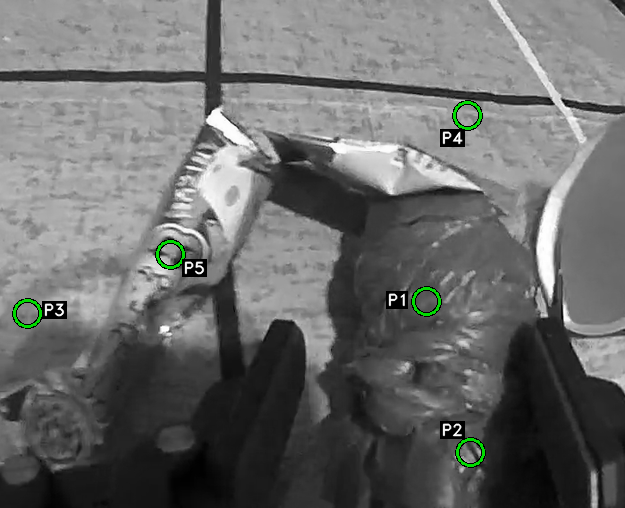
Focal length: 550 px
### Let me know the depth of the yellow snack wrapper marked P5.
5.2 inches

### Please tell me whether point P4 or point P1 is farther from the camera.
Point P4

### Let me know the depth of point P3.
5.6 inches

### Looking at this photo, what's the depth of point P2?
4.0 inches

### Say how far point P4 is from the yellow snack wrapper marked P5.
6.0 inches

